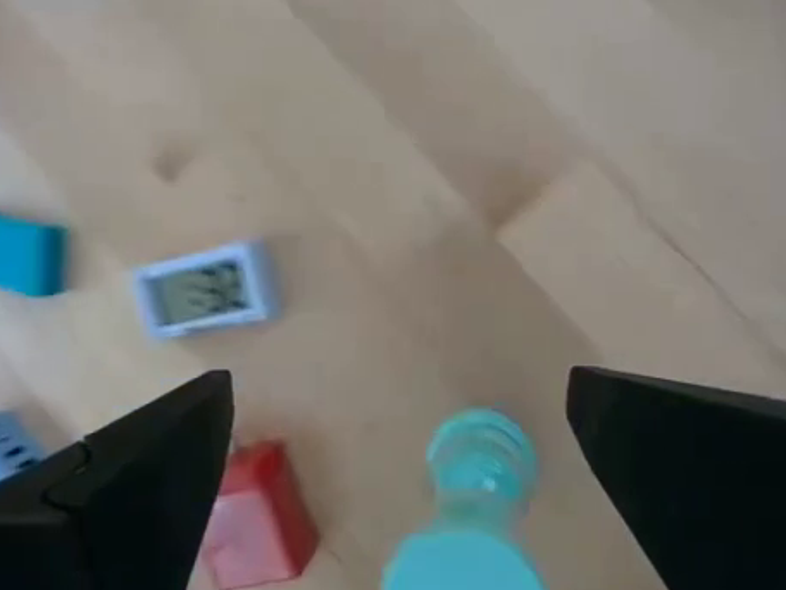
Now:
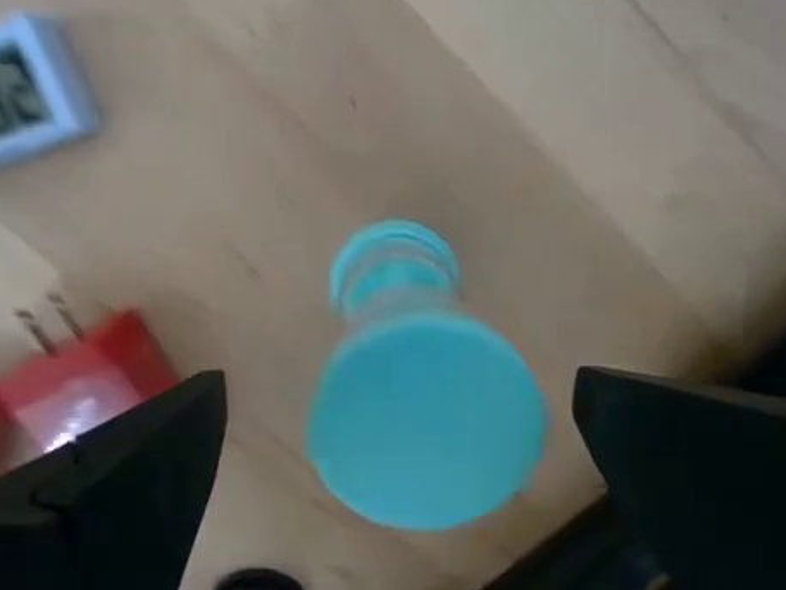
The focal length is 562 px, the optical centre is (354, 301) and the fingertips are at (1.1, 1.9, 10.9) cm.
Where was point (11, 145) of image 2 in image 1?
[221, 320]
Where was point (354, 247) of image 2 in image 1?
[449, 427]
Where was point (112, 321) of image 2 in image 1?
[264, 451]
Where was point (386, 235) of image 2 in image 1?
[474, 424]
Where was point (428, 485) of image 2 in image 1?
out of view
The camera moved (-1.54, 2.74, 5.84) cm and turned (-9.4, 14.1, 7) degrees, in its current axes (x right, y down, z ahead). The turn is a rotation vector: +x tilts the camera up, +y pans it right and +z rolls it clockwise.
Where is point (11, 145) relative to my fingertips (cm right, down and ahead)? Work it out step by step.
In image 1: (221, 320)
Lens distortion: small
Corrected for the turn = (221, 320) rotated by (9.4, -14.1, -7) degrees = (59, 251)
Shift in y = 251 − 145 = 106 px
Pixels from centre = 251 − 301 = -50 px
Depth = (focal length × move down − pixels from centre × move ahead) ÷ shift = (562 × 2.74 − (-50) × 5.84) ÷ 106 = (1539.88 − (-292)) ÷ 106 = 1831.88 ÷ 106 = 17.3 cm
Right of the camera = (x − centre x) × depth ÷ focal length = (11 − 354) × 17.3 ÷ 562 = -10.6 cm
Down from the camera = (y − centre y) × depth ÷ focal length = (145 − 301) × 17.3 ÷ 562 = -4.8 cm
From the fingertips = (right, down, depth) − fingertips = (-10.6, -4.8, 17.3) − (1.1, 1.9, 10.9) = (-11.7, -6.7, 6.4) cm
Would the fingertips close on that exact spot? no
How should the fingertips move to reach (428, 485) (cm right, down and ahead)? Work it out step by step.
In image 1: out of view, so can't triangulate
Estimated depth ≈ 9.2 cm
Right of the camera = (x − centre x) × depth ÷ focal length = (428 − 354) × 9.2 ÷ 562 = 1.2 cm
Down from the camera = (y − centre y) × depth ÷ focal length = (485 − 301) × 9.2 ÷ 562 = 3.0 cm
From the fingertips = (right, down, depth) − fingertips = (1.2, 3.0, 9.2) − (1.1, 1.9, 10.9) = (0.1, 1.1, -1.7) cm
Would the fingertips close on that exact spot? yes
